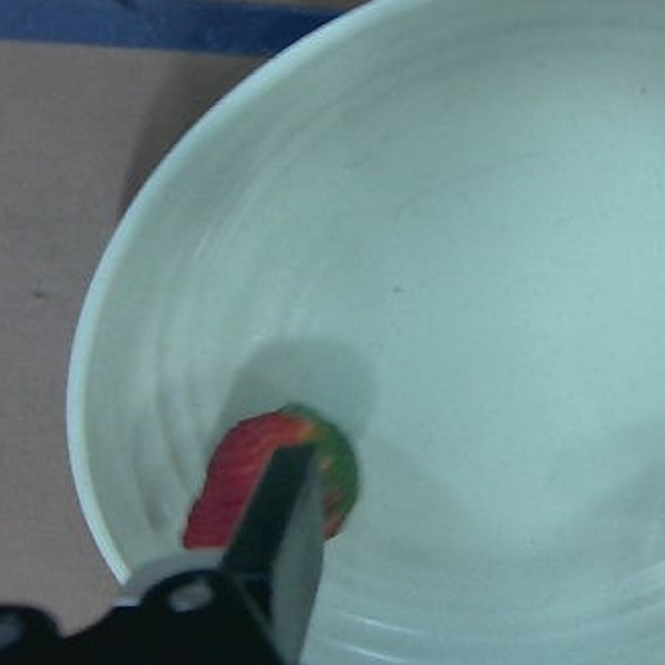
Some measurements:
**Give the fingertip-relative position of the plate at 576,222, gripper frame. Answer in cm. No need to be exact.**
Move the gripper 1 cm to the right, 4 cm up and 4 cm forward.

